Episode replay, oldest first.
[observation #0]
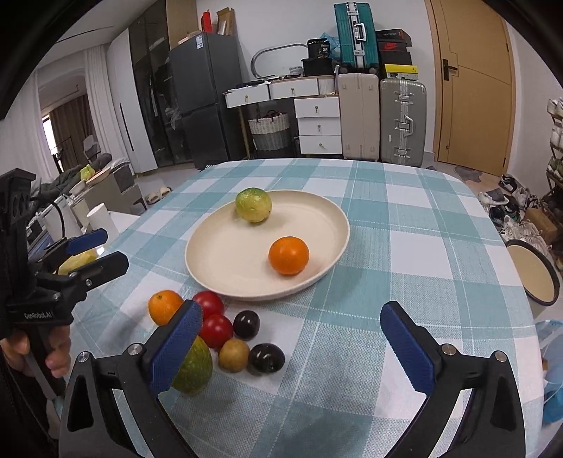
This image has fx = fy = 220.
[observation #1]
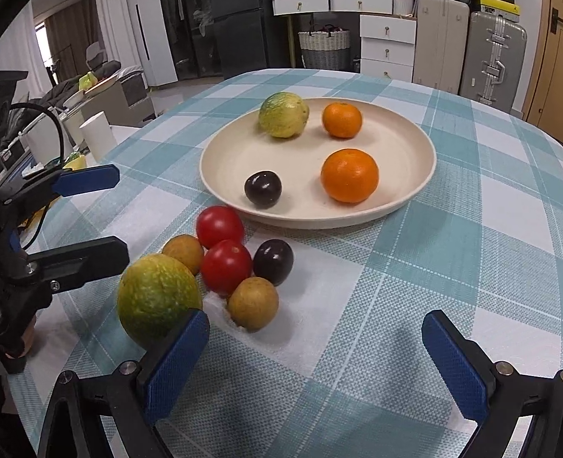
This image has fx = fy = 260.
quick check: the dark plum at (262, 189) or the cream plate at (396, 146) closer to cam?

The dark plum.

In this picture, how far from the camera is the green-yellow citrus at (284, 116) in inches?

~9 inches.

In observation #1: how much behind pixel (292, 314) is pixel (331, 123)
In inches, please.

~4 inches.

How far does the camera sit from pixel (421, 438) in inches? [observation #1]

~3 inches.

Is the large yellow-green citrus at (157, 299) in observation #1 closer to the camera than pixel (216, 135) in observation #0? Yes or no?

Yes.

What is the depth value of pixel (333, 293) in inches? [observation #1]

~6 inches.

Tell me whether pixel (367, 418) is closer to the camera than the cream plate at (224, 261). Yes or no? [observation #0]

Yes.

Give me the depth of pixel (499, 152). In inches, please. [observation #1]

~8 inches.

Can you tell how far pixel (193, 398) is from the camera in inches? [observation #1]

~4 inches.

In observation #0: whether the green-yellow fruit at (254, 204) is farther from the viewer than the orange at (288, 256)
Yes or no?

Yes.

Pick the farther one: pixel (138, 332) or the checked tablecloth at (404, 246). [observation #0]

The checked tablecloth at (404, 246).

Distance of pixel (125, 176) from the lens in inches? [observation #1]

~11 inches.

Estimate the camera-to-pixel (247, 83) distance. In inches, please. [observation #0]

~60 inches.

